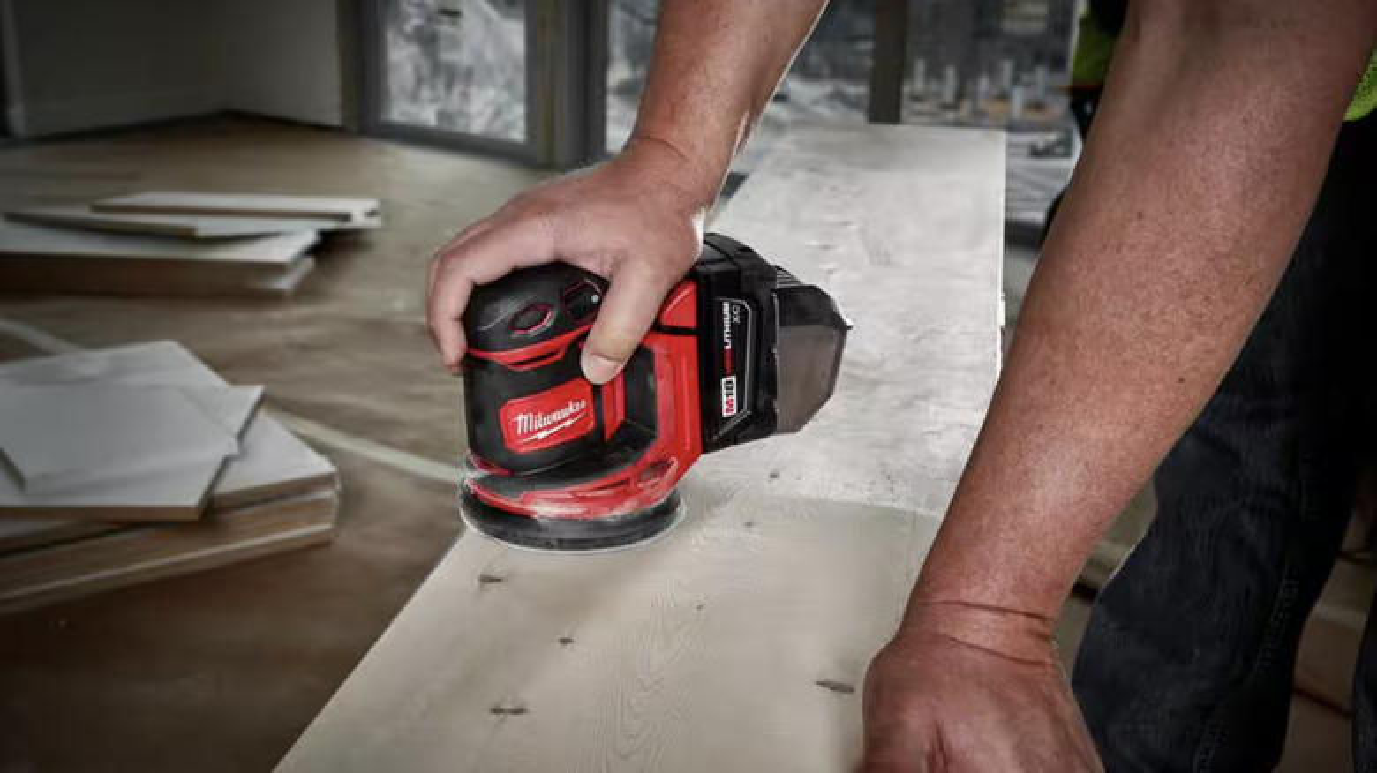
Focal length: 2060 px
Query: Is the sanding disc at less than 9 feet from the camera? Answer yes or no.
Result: yes
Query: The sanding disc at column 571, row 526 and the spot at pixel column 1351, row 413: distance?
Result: about 2 feet
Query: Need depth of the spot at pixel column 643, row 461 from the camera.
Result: about 4 feet
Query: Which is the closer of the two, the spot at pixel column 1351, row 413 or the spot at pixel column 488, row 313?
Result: the spot at pixel column 488, row 313
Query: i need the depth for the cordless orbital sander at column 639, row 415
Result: about 4 feet
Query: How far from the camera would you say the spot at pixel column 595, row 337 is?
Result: about 4 feet
